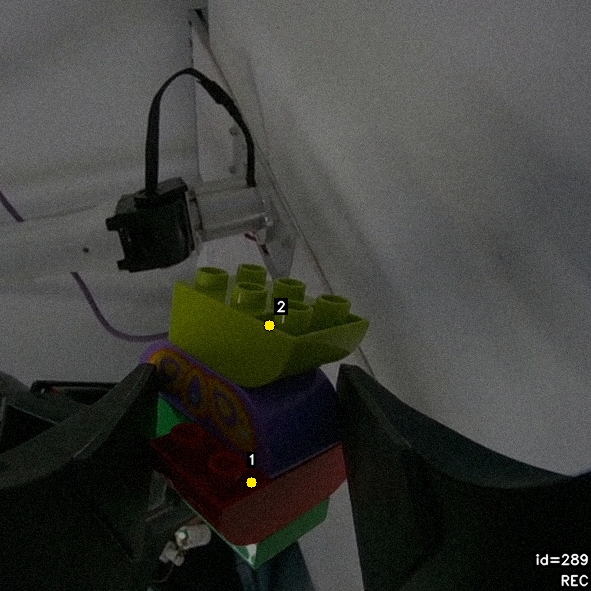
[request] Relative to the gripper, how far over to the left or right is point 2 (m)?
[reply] 0.005 m to the right.
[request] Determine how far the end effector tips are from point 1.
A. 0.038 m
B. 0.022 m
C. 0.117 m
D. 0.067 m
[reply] A.
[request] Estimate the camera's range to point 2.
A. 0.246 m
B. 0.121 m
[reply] B.
